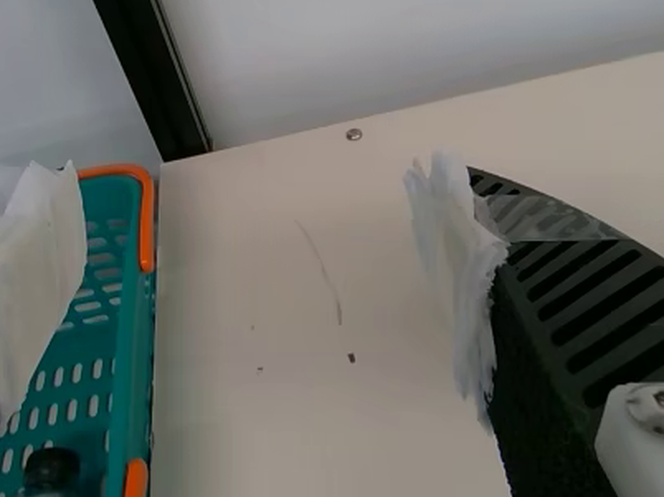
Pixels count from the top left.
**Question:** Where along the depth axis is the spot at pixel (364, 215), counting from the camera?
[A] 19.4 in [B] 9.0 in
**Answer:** A

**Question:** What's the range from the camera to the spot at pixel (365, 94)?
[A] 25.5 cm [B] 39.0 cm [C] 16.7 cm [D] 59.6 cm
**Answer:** D

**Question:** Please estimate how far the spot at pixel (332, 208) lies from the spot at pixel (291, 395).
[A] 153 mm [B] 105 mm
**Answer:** A

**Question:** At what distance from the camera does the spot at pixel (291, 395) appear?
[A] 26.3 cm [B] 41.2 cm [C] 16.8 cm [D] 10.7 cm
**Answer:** B

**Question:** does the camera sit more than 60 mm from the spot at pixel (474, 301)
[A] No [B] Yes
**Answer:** B

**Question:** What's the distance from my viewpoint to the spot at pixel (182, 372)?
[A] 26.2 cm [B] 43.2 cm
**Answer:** B

